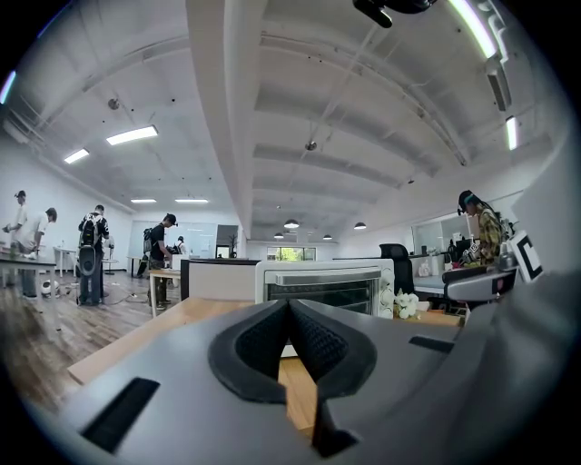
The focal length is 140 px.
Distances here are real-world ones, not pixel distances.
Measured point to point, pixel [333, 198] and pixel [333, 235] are 5.5 ft apart.
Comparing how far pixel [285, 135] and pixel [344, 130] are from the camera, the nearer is pixel [344, 130].
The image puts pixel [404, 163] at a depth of 9.4 ft.
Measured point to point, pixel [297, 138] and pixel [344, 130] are 3.3 ft apart.
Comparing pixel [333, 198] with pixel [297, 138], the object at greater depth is pixel [333, 198].
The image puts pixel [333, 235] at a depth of 18.6 ft.
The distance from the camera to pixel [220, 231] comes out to 15.3 ft.
